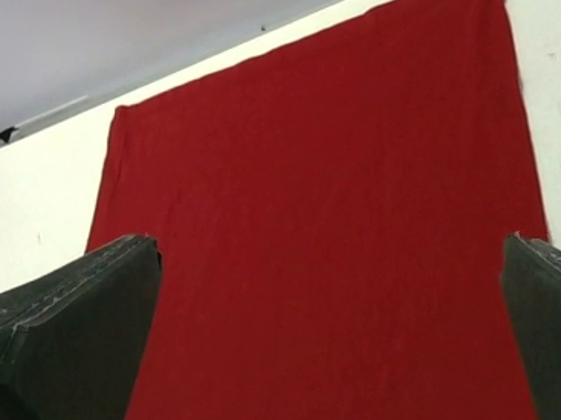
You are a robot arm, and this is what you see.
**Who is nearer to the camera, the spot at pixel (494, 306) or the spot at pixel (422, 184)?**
The spot at pixel (494, 306).

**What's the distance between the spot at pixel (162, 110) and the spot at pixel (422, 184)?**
38.4 cm.

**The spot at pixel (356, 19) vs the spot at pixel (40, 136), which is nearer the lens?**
The spot at pixel (356, 19).

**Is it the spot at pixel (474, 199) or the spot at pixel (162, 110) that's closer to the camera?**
The spot at pixel (474, 199).

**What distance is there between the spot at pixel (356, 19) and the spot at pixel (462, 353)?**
36.2 cm.

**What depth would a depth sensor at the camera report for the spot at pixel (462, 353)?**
40.0 cm.

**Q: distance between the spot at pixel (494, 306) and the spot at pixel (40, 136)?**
72.0 cm.

